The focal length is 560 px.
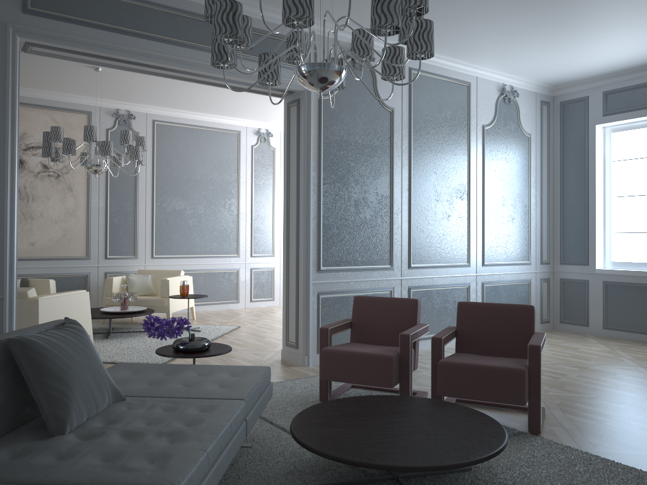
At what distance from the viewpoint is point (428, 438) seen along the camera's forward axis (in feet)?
7.07

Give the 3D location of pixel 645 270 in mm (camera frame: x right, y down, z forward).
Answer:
(3272, 385, 5694)

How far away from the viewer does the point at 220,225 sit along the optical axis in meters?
7.98

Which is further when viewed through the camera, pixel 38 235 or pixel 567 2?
pixel 38 235

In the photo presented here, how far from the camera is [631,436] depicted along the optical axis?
288 centimetres

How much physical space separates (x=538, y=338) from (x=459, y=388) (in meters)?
0.54

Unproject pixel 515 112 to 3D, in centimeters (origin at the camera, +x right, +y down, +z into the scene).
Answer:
(206, -130, 601)

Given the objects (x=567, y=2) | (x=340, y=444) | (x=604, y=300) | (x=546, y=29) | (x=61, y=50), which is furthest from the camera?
(x=604, y=300)

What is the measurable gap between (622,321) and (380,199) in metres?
2.97

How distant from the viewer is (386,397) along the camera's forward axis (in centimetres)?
272

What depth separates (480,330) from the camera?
3357mm

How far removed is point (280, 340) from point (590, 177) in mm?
3746

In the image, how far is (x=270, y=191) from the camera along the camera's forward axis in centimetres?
845

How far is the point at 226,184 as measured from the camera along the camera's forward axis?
8.03 m

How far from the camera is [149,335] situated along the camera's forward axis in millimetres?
2881

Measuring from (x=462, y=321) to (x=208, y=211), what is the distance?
5159 millimetres

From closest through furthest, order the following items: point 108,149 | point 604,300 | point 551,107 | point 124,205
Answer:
point 108,149 < point 604,300 < point 551,107 < point 124,205

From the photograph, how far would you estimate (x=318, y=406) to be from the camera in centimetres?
257

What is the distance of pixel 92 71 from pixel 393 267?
12.2ft

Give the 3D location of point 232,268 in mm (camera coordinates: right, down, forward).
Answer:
(-1315, 519, 8072)

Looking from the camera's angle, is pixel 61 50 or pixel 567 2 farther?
pixel 567 2

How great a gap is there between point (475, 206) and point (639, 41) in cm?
200

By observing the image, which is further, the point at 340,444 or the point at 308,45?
the point at 308,45
